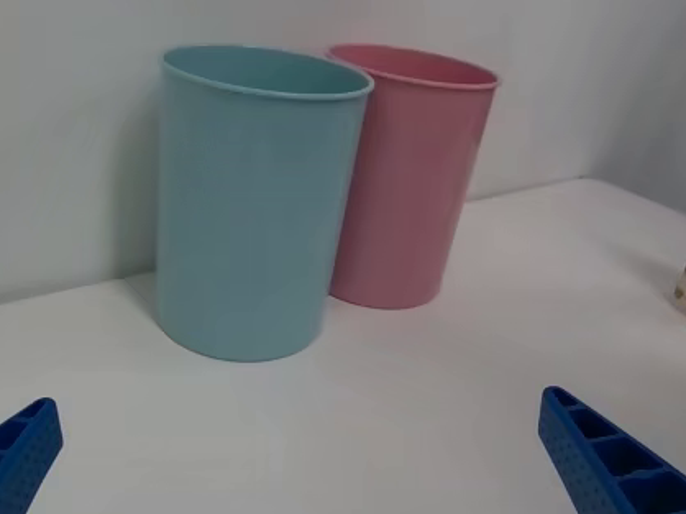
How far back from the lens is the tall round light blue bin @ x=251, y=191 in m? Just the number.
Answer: 0.446
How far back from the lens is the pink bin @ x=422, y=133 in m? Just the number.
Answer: 0.541
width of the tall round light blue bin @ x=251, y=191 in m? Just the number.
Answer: 0.139
